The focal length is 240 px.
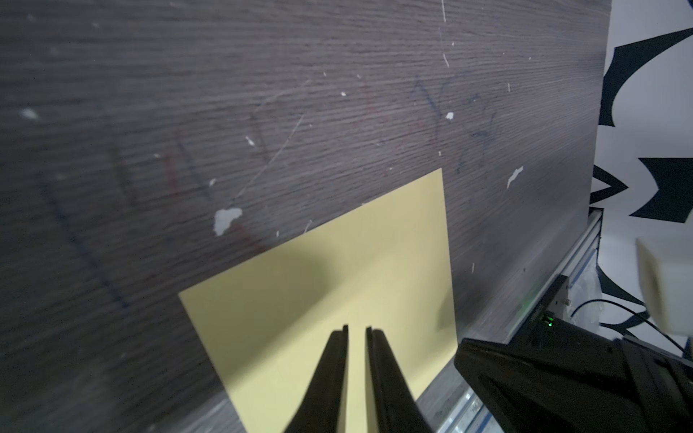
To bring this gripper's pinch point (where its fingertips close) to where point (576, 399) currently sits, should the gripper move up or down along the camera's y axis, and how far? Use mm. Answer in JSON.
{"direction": "down", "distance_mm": 31}

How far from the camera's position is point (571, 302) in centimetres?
38.7

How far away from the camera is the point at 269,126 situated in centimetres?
8.9

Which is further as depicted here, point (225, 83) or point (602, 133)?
point (602, 133)

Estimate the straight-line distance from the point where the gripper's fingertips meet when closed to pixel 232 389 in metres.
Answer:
0.05

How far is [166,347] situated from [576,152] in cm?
45.3

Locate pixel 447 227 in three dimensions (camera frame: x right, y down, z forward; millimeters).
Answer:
(67, 10, 165)

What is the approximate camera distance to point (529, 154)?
22.7cm

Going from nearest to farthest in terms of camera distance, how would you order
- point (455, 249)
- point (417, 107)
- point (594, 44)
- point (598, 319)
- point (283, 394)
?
1. point (283, 394)
2. point (417, 107)
3. point (455, 249)
4. point (594, 44)
5. point (598, 319)

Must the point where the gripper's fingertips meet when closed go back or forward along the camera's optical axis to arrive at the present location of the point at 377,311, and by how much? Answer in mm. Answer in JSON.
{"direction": "forward", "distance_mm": 43}

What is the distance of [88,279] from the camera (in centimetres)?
6.7

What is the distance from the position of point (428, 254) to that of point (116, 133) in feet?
0.51

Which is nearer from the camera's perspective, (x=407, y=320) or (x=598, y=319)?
(x=407, y=320)

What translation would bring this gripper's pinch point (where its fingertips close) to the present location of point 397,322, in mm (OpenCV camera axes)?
(30, 14, 55)

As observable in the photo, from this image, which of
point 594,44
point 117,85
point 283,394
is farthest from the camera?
point 594,44

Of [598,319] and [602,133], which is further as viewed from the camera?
[598,319]

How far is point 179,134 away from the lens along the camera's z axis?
7.4cm

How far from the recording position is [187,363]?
0.280 ft

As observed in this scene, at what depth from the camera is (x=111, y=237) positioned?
0.07 m

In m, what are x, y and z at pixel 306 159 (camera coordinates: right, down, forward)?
(-0.017, -0.020, 0.099)

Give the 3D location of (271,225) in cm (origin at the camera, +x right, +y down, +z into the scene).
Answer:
(-3.0, 0.5, 9.5)

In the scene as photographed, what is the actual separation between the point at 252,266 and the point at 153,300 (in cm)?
3.1

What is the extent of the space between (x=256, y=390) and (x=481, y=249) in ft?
0.60

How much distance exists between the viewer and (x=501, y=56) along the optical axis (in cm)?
17.4

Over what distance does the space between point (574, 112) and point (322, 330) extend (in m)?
0.37

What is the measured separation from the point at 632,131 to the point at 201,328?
2.104ft

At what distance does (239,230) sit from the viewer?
89 millimetres
